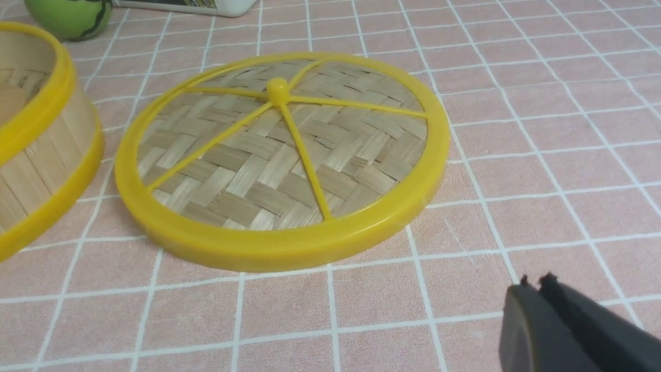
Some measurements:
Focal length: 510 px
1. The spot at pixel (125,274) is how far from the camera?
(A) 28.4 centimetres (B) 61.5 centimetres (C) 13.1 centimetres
(A) 28.4 centimetres
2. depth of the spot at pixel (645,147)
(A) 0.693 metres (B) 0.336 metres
(B) 0.336 metres
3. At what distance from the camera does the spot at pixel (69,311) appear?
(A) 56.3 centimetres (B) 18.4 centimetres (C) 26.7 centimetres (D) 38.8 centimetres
(C) 26.7 centimetres
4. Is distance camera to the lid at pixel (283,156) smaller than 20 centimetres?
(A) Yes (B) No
(B) No
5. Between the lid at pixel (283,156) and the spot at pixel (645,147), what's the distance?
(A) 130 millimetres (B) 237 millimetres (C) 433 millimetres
(B) 237 millimetres
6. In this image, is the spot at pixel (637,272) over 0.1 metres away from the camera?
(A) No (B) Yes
(B) Yes
